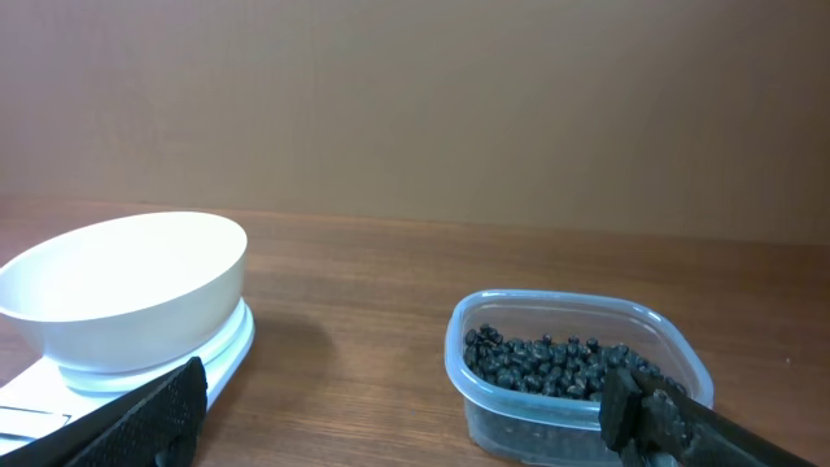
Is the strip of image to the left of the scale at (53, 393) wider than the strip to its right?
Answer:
no
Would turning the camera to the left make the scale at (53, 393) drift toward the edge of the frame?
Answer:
no
